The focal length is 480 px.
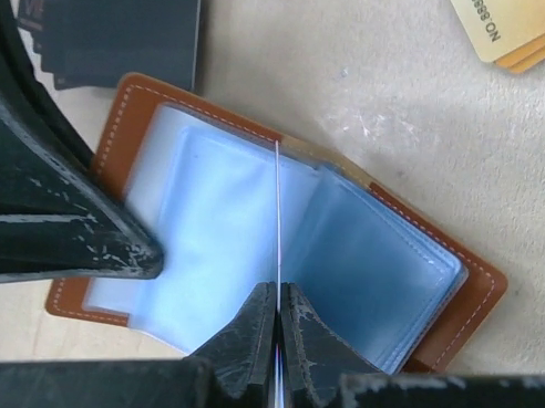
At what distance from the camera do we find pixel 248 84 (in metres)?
0.206

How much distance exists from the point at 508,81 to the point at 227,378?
0.435ft

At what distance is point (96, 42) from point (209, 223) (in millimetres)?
120

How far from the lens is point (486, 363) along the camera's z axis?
16.4 cm

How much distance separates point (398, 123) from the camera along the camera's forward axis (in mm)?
174

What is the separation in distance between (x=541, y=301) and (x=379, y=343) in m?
0.056

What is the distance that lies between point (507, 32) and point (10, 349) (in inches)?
13.47

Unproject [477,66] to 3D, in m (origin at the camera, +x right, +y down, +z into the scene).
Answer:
(0.068, -0.045, 0.158)

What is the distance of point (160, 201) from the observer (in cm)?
17.6

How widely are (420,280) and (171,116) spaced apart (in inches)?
3.82

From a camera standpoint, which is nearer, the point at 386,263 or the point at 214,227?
the point at 386,263

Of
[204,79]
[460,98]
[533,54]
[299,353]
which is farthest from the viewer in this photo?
[204,79]

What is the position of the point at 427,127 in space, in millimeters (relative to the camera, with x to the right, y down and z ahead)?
(54, -27, 168)

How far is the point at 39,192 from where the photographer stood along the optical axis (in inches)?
6.22

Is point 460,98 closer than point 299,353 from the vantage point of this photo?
No

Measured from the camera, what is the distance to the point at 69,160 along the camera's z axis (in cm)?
15.4

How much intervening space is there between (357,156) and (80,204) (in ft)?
0.329

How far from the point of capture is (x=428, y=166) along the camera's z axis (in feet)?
0.555

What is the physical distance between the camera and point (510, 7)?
13.9 cm

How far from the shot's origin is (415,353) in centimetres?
15.7

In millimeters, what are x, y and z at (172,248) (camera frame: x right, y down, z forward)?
(-38, 17, 182)

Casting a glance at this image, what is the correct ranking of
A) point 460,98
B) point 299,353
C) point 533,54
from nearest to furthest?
point 299,353, point 533,54, point 460,98

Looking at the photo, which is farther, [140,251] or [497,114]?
[140,251]
